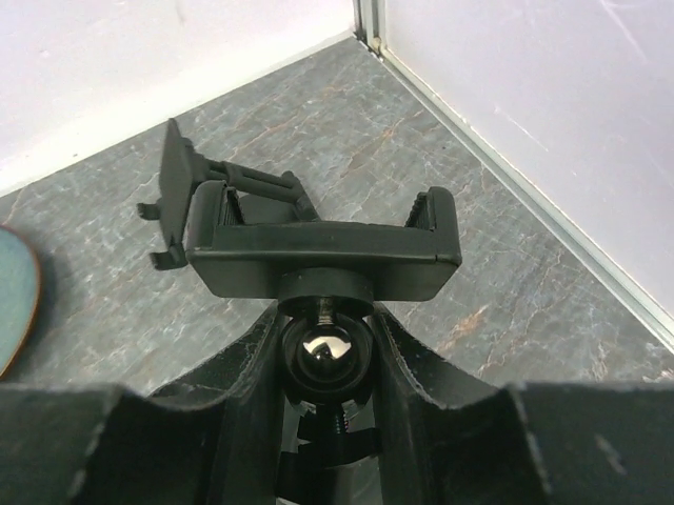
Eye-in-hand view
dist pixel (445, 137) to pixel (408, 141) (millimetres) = 37
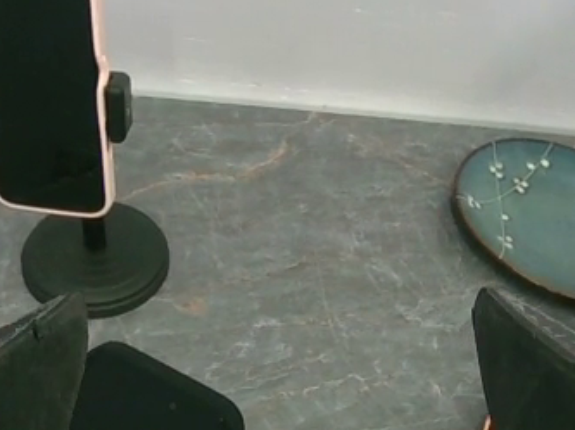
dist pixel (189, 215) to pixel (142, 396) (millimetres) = 324
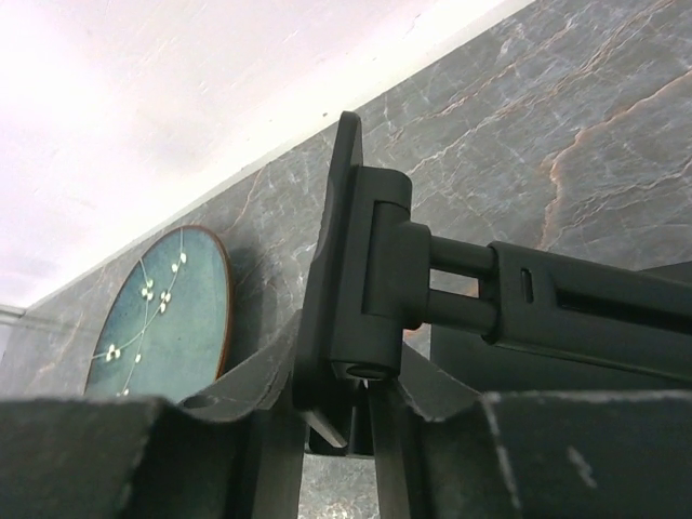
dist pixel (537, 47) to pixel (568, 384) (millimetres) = 167
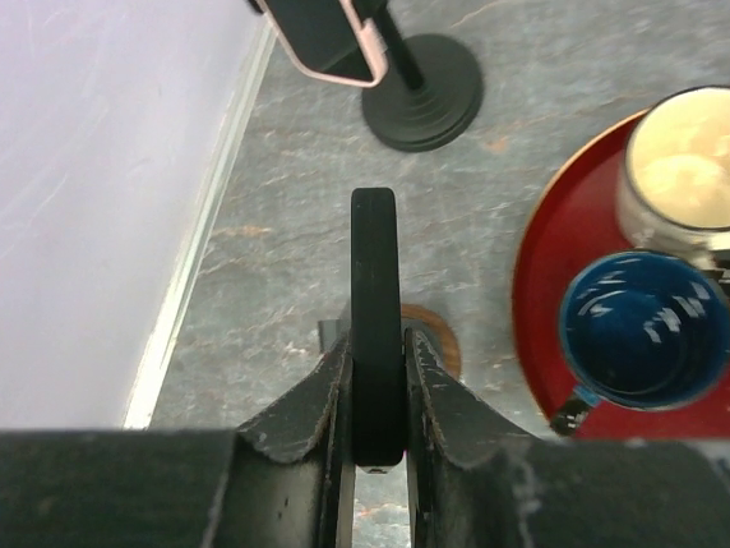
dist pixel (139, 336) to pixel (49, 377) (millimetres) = 97
